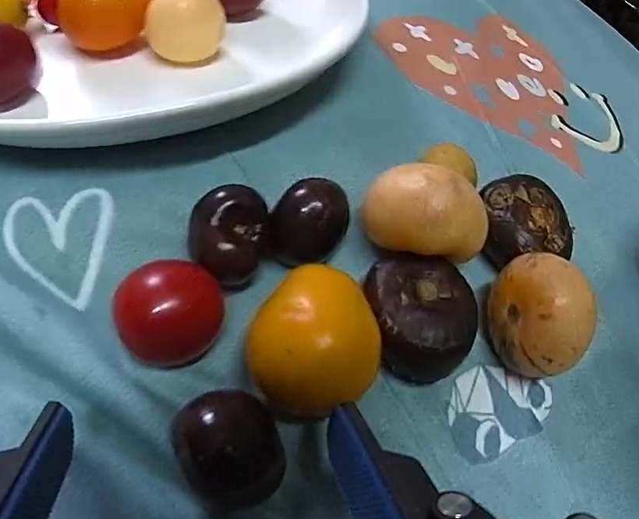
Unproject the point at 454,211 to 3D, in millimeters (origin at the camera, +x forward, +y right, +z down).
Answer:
(147, 43, -15)

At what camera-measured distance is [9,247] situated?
0.141 meters

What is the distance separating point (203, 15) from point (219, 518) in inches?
7.66

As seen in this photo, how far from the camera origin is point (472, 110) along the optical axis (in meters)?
0.236

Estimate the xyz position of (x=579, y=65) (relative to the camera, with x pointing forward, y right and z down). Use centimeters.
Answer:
(30.3, 20.3, -14.2)

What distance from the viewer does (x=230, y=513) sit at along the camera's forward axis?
0.117 m

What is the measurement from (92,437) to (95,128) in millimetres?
97

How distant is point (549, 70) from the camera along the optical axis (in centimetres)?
28.9

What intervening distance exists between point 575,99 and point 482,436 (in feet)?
0.785

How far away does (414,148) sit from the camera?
0.681ft

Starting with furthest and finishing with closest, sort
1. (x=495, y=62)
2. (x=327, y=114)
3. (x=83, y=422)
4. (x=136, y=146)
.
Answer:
(x=495, y=62)
(x=327, y=114)
(x=136, y=146)
(x=83, y=422)

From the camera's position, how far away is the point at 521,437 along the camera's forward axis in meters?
0.149

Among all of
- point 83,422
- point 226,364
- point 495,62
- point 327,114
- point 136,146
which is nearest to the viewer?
point 83,422

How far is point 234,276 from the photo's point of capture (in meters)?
0.144

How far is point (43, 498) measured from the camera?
0.257 feet

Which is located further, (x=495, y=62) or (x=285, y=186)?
(x=495, y=62)

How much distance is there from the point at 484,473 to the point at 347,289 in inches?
3.03

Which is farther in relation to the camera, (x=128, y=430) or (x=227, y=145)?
(x=227, y=145)

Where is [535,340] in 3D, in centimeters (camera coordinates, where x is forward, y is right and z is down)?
(14.2, 7.0, 2.4)

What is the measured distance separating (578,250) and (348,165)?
11.6 centimetres

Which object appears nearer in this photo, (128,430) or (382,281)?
(128,430)

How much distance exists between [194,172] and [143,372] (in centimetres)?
7.9

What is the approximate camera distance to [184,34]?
0.189 metres
